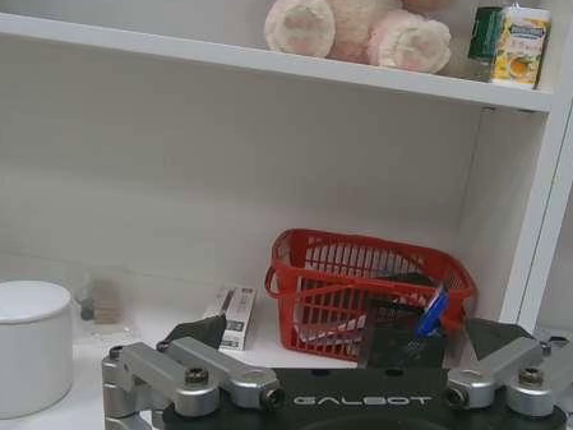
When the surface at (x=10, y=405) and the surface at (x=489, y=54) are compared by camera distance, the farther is the surface at (x=489, y=54).
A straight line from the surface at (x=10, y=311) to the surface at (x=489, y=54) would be 20.9 in long.
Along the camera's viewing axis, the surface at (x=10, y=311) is 17.5 in out.
